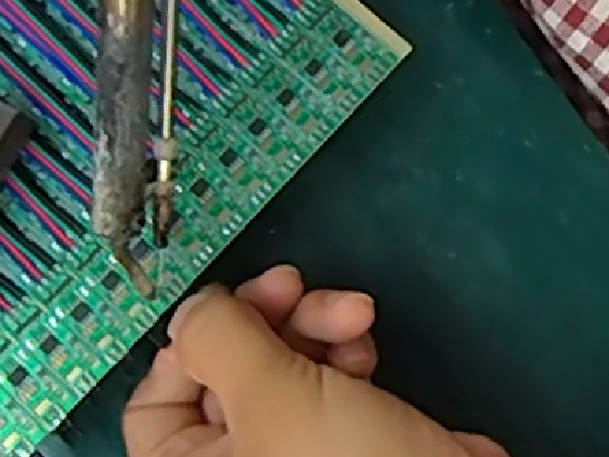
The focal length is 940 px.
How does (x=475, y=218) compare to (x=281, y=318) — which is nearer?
(x=281, y=318)

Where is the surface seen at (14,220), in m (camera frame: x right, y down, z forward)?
(-0.083, -0.002, 0.271)

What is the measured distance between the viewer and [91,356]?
0.264 m

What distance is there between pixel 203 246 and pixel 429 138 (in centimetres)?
8.3

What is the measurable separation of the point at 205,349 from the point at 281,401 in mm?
26

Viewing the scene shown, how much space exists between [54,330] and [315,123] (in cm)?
9.4

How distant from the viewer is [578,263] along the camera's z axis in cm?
28.7

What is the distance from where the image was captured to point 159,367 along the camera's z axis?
265mm

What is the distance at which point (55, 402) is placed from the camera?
0.858ft

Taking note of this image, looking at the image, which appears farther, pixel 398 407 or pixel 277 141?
pixel 277 141

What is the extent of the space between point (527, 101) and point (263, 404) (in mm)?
138

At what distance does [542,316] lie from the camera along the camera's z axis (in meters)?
0.284

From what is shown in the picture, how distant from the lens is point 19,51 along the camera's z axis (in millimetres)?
278

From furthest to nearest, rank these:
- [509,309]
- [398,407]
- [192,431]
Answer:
[509,309] > [192,431] > [398,407]

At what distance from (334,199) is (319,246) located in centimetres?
1.6

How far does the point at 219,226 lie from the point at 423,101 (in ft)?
0.268

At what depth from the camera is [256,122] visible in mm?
271

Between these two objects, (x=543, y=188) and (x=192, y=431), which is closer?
(x=192, y=431)

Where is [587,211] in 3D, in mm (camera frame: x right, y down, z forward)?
(89, -5, 290)

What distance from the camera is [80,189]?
273 mm

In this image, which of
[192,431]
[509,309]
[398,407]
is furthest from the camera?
[509,309]

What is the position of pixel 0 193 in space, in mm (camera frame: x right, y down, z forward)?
(-87, -10, 270)

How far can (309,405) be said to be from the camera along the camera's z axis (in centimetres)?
22.0
